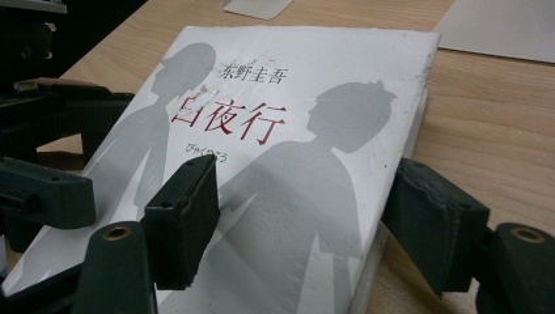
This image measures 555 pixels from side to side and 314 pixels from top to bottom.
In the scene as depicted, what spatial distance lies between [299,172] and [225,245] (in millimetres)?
34

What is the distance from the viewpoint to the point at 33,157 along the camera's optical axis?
16.6 cm

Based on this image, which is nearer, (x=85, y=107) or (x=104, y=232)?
(x=104, y=232)

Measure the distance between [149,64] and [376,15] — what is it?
24.5 cm

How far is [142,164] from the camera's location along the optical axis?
133 millimetres

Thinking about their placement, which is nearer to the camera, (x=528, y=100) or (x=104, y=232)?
(x=104, y=232)

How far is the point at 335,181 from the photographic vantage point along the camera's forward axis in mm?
89

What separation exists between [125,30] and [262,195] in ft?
1.47

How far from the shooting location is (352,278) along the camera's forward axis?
0.247ft

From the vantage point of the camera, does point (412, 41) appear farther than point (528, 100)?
No

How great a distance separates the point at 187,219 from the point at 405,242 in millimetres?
61

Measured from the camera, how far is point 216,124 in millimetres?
128

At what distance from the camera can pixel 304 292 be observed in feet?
0.25

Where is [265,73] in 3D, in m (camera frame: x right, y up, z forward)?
(-0.006, 0.040, 0.136)

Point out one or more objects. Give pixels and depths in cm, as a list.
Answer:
- book [295, 131]: 10.4 cm

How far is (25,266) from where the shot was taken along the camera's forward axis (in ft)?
0.40

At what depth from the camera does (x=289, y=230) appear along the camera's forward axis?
87mm

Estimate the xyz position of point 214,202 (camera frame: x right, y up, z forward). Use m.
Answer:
(-0.020, -0.014, 0.091)
